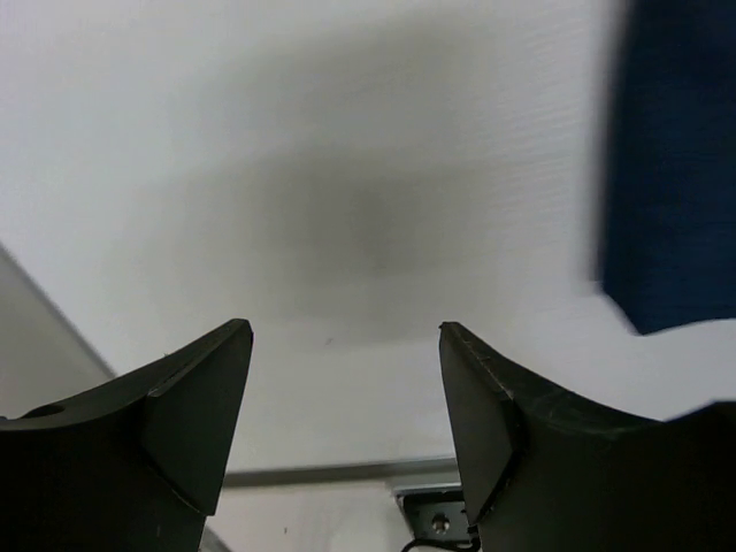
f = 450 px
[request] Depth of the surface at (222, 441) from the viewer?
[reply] I'd estimate 4.8 inches.
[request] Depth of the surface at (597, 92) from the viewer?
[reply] I'd estimate 6.6 inches.
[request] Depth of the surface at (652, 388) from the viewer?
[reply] I'd estimate 10.7 inches.
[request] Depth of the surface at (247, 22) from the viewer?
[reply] I'd estimate 6.4 inches.
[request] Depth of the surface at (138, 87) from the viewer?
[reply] I'd estimate 7.1 inches.
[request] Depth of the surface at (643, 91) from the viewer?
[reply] I'd estimate 6.5 inches.
